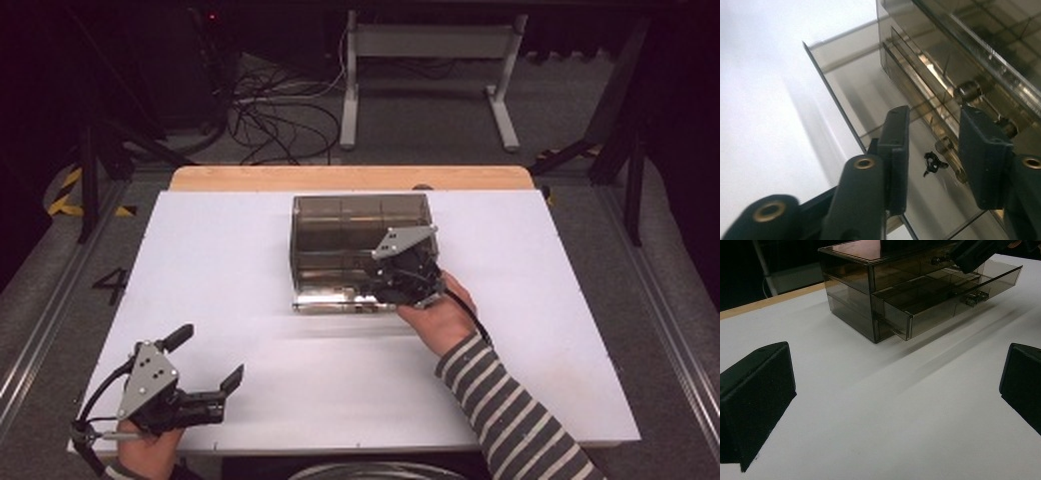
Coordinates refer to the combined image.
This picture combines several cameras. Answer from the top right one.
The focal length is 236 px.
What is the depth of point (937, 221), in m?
0.17
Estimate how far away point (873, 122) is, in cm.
20.4
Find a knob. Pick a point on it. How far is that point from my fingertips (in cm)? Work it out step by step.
Where the fingertips would meet: at (928, 128), depth ≈ 11.2 cm
Knob: at (969, 91), depth ≈ 11.7 cm
Ahead = object depth - fingertip depth = 11.7 - 11.2 = 0.5 cm
Right of the fingertips ≈ 2.1 cm
Down from the fingertips ≈ -1.8 cm
Straight-line distance = √(ahead² + right² + down²) = √(0.5² + 2.1² + (-1.8)²) = 2.8 cm
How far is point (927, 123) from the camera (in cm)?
20.1
